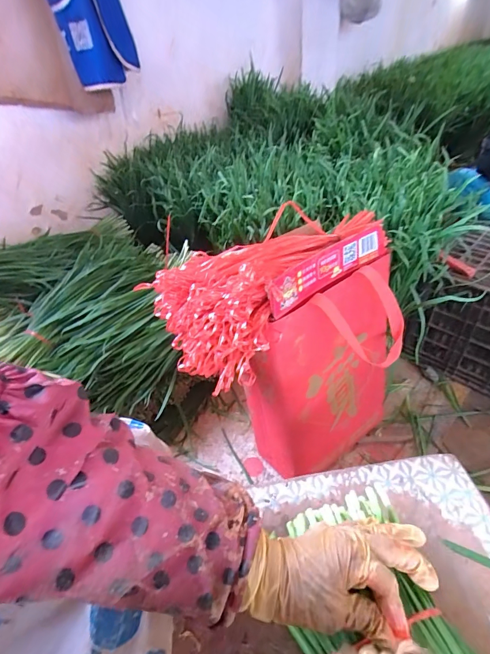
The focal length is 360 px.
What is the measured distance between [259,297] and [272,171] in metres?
0.562

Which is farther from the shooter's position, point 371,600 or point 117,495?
point 371,600

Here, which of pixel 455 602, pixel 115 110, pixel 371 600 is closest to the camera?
pixel 371 600

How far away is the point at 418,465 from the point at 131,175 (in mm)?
1083

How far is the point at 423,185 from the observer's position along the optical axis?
0.702m

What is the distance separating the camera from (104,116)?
41.62 inches

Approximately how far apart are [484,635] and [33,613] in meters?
0.405

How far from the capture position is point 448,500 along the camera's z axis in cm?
43.6

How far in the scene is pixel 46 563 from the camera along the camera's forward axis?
0.226 meters

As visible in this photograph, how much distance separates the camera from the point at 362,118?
96.3 cm

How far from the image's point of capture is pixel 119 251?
91.3 cm

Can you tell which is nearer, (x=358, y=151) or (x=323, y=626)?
(x=323, y=626)

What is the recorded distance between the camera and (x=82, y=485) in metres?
0.237

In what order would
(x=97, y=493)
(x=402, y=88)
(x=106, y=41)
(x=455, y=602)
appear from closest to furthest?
(x=97, y=493) → (x=455, y=602) → (x=106, y=41) → (x=402, y=88)

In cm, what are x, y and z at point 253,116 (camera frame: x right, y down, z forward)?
(2.7, -68.1, 115.7)

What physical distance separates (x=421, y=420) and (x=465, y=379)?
17.4 cm

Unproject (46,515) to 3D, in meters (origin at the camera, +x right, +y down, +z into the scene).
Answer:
(-0.118, 0.112, 0.212)

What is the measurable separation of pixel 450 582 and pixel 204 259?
0.491m

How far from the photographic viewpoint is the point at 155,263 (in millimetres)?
930

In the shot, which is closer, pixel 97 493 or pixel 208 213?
pixel 97 493

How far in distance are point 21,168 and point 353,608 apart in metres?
1.206

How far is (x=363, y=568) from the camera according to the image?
0.272 meters

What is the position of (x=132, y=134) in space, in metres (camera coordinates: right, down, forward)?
(-0.358, -0.614, 1.139)
